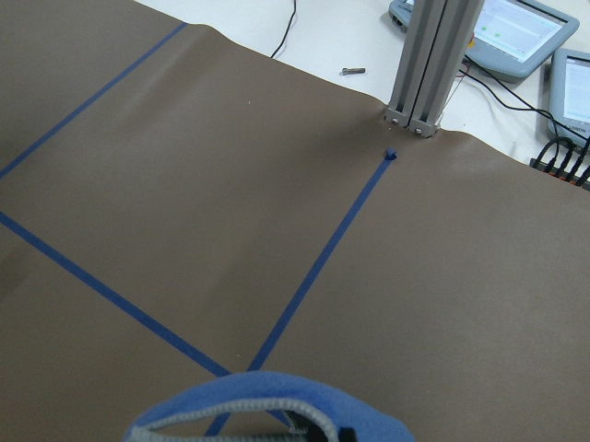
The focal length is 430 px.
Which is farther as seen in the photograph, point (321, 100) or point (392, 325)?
point (321, 100)

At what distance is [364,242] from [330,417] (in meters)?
0.32

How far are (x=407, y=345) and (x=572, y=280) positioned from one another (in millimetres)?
196

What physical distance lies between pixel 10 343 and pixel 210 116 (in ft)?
1.14

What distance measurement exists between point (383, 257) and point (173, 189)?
0.855 ft

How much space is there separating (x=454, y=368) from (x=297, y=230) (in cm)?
21.2

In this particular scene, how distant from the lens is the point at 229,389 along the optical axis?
7.32 inches

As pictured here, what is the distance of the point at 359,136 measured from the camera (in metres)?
0.56

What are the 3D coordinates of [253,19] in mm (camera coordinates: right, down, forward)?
(-86, -402, 855)

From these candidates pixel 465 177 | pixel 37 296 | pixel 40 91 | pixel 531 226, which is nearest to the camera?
pixel 37 296

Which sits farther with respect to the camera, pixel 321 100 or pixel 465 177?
pixel 321 100

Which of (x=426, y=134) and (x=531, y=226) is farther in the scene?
(x=426, y=134)

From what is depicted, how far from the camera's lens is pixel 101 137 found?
1.834 ft

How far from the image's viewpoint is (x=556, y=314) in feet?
1.42

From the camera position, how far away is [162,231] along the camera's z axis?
0.48m

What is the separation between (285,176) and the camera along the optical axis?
524mm

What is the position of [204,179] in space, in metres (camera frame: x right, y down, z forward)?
(-0.113, -0.050, 0.523)

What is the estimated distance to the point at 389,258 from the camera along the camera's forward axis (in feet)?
1.53

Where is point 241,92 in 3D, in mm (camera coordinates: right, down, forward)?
(-78, -180, 601)

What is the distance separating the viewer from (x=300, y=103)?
1.930 ft

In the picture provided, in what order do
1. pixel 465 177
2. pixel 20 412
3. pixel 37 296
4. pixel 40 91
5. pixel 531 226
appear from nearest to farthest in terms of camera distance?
pixel 20 412, pixel 37 296, pixel 531 226, pixel 465 177, pixel 40 91

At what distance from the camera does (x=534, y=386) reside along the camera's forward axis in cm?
39.6

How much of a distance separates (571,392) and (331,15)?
2.514ft
